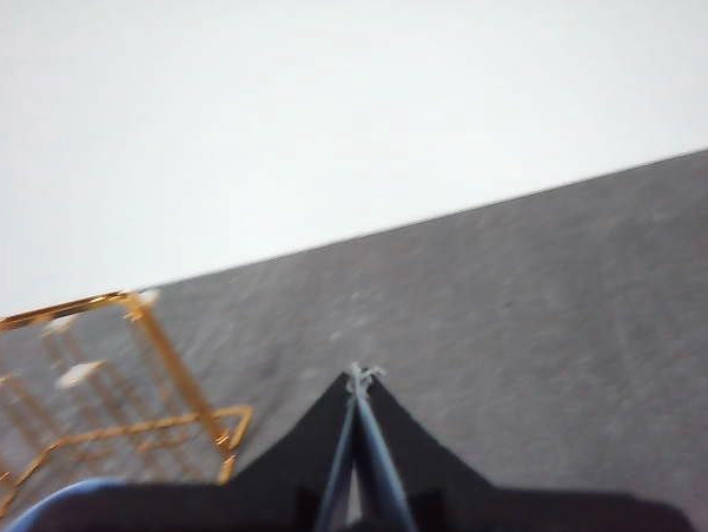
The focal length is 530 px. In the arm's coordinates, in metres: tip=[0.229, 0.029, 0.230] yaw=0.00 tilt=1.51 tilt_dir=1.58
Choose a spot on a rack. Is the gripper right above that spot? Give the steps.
Rack: at (165, 342)
Where the gripper would land: below the picture
Gap right in the picture: about -0.178 m
Gap up in the picture: about 0.249 m
Picture right, in the arm's axes = (cos(yaw), sin(yaw)) = (cos(0.00), sin(0.00)) = (1.000, 0.000)
Picture up, in the arm's axes = (-sin(yaw), cos(yaw)) = (0.000, 1.000)
Move = gap right * picture right + gap up * picture up = -0.178 * (1.000, 0.000) + 0.249 * (0.000, 1.000) = (-0.178, 0.249) m
New position = tip + move = (0.229, 0.029) + (-0.178, 0.249) = (0.051, 0.278) m
Length of the move = sqrt((-0.178)^2 + 0.249^2) = 0.306 m
Lined up (within 0.02 m)? 0.306 >= 0.02, so no
